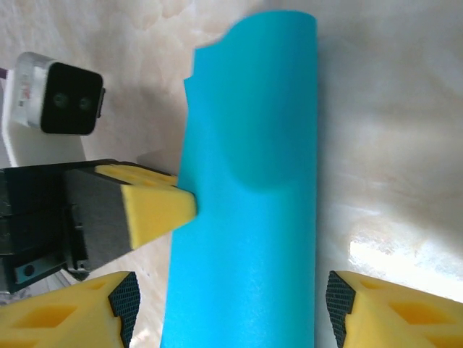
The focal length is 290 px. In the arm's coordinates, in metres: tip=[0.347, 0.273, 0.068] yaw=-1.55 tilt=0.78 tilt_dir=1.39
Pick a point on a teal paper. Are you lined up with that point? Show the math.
Teal paper: pixel (241, 290)
Spot straight below the gripper: (294, 241)
Gap right in the picture ~ -0.020 m
Gap up in the picture ~ -0.030 m
Picture right, in the arm's axes = (cos(yaw), sin(yaw)) = (cos(-1.55), sin(-1.55)) = (0.021, -1.000)
Picture up, in the arm's axes = (-sin(yaw), cos(yaw)) = (1.000, 0.021)
Move = gap right * picture right + gap up * picture up = -0.020 * (0.021, -1.000) + (-0.030) * (1.000, 0.021) = (-0.030, 0.019) m
Target = tip + move = (0.347, 0.273) + (-0.030, 0.019) = (0.317, 0.292) m
Distance to move = sqrt((-0.030)**2 + 0.019**2) = 0.036 m
Lined up (within 0.02 m)? 0.036 >= 0.02, so no
